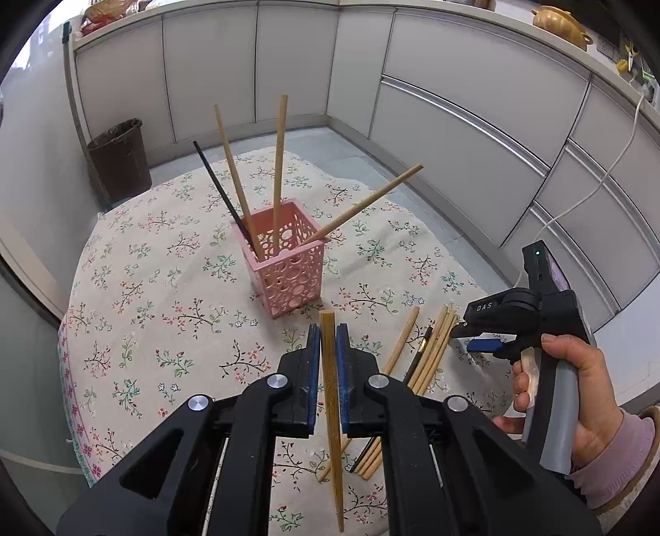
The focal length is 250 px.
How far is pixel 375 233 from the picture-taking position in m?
0.39

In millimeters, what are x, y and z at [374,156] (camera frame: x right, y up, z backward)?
(210, 536, -1102)

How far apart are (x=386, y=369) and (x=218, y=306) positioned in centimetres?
21.4

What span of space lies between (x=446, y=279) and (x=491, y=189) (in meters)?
0.51

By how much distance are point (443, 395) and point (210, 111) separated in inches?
50.50

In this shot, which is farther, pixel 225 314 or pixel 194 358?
pixel 225 314

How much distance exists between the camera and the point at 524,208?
0.56 m

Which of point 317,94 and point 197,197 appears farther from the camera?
point 317,94

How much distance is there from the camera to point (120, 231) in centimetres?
33.3

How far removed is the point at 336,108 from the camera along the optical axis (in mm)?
1135

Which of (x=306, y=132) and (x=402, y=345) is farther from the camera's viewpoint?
(x=306, y=132)

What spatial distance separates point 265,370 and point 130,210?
406 mm

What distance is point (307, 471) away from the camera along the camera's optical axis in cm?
19.0

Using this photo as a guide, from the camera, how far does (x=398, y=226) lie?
0.40 metres

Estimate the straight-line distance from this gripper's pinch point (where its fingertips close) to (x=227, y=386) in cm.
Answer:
17.5

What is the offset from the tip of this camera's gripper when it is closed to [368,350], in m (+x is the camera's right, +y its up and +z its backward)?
(0.044, -0.057, -0.147)

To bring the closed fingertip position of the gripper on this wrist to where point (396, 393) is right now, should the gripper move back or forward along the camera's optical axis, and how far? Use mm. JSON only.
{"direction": "back", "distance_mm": 63}

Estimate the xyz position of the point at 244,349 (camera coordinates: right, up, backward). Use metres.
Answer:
(-0.095, -0.089, -0.264)

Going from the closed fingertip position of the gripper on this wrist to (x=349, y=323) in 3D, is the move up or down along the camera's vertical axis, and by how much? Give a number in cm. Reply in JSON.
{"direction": "down", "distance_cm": 2.8}

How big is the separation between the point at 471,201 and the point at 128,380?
95.3cm

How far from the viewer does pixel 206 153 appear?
3.340 feet

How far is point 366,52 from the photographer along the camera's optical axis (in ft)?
2.57

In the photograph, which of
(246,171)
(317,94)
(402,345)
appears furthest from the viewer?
(317,94)

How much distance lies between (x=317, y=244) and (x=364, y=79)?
105.4cm

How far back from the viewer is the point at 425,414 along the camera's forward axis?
6.2 cm

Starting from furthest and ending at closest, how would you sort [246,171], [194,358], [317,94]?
[317,94], [246,171], [194,358]

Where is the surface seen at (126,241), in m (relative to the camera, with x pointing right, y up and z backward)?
(-0.342, 0.048, -0.325)
